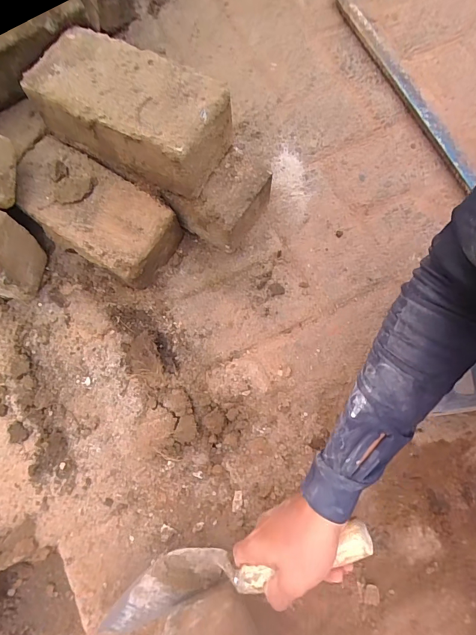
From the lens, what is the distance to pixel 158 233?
444 millimetres

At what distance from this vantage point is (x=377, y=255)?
0.515 metres

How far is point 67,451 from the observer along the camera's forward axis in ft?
1.499

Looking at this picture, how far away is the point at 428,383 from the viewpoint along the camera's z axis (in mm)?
296

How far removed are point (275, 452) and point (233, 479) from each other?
0.061 meters

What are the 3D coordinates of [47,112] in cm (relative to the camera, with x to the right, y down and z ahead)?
(-21.8, -23.5, 41.8)

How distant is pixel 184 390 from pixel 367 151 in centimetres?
44.3

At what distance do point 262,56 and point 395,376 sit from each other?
1.883ft

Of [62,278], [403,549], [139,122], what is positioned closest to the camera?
[139,122]

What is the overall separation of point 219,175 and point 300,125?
0.684ft

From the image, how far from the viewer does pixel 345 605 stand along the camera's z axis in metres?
0.409

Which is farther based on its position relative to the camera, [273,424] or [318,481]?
[273,424]

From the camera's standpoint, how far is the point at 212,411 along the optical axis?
0.454 m

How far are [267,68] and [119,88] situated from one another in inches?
12.73

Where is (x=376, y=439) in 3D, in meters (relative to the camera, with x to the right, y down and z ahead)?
(0.114, 0.101, 0.300)

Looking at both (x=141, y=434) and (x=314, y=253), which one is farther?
(x=314, y=253)

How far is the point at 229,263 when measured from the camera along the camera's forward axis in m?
0.516

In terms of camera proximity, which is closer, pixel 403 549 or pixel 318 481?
pixel 318 481

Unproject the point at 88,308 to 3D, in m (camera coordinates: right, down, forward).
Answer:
(-0.206, -0.013, 0.503)

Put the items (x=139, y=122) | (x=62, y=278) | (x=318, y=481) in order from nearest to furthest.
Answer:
1. (x=318, y=481)
2. (x=139, y=122)
3. (x=62, y=278)

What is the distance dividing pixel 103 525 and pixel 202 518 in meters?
0.121

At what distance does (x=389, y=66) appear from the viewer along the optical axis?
0.576 metres

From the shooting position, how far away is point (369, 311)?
0.497m
